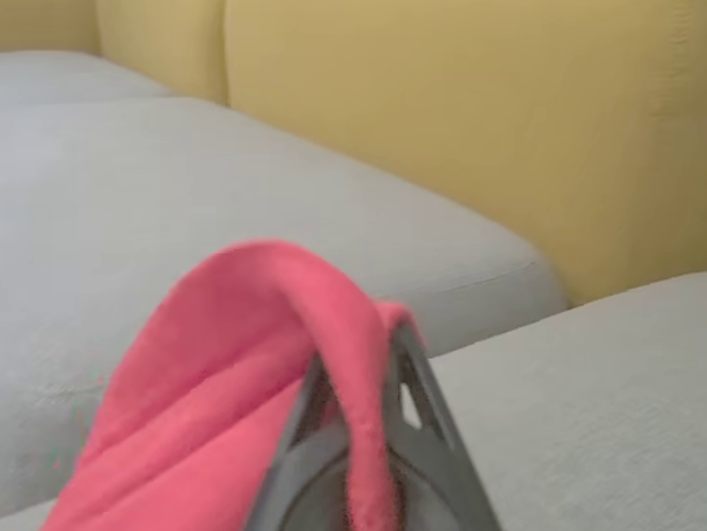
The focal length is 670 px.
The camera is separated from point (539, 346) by 17.6 inches.
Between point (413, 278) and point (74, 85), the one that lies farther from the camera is point (74, 85).
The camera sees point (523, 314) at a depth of 25.9 inches.
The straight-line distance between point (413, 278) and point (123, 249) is 10.7 inches.
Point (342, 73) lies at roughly 42.8 inches from the camera.
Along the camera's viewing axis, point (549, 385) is 15.4 inches out.
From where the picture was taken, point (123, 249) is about 24.7 inches away.
